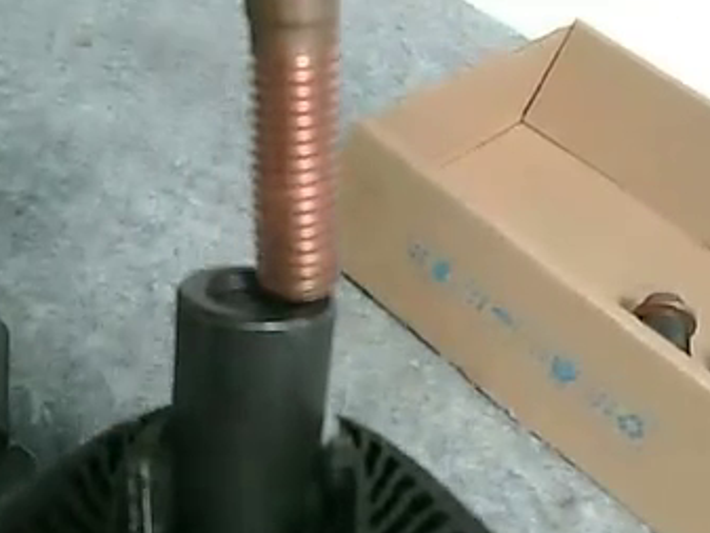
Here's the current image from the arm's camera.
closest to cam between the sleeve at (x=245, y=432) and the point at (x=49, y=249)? Should be the sleeve at (x=245, y=432).
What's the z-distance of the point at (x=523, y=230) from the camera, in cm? Roughly 35.6 cm.
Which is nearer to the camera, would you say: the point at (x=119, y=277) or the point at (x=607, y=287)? The point at (x=119, y=277).
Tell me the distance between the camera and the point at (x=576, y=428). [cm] Roughly 27.2 cm from the viewpoint.
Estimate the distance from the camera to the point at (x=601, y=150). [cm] Depth: 39.5 cm.
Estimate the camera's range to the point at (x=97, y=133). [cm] It's roughly 32.3 cm from the lens.
